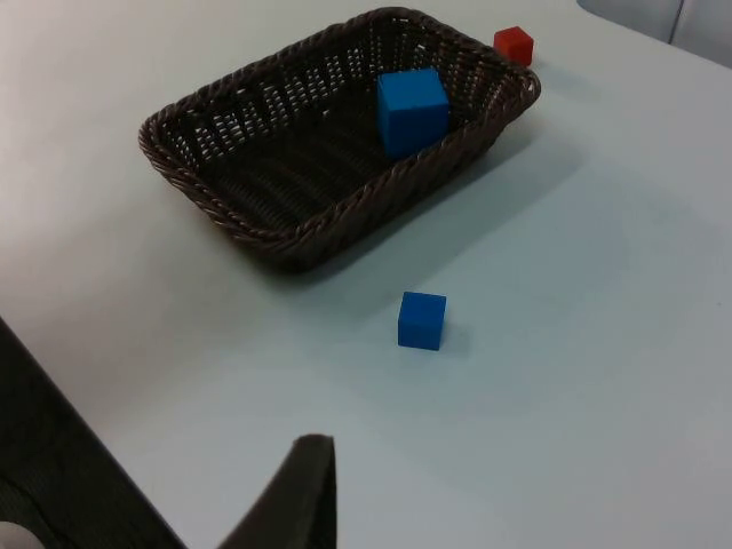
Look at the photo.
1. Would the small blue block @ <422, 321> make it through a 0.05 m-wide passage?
yes
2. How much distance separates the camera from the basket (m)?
about 0.480 m
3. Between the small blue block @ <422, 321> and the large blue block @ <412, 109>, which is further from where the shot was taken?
the large blue block
